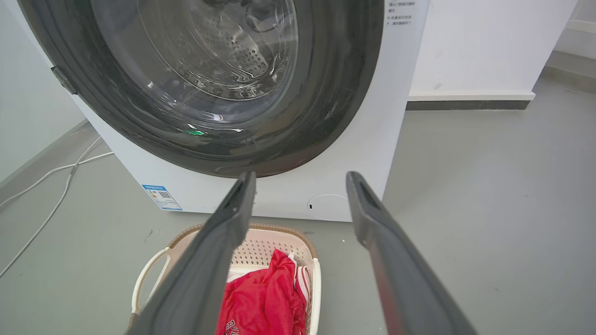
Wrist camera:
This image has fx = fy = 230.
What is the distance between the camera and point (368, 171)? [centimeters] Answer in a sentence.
Looking through the camera, point (368, 171) is about 42.8 cm away.
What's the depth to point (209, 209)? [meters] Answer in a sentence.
The camera sees point (209, 209) at a depth of 0.601 m.
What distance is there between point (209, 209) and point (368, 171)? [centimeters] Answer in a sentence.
The distance from point (209, 209) to point (368, 171) is 41.2 cm.
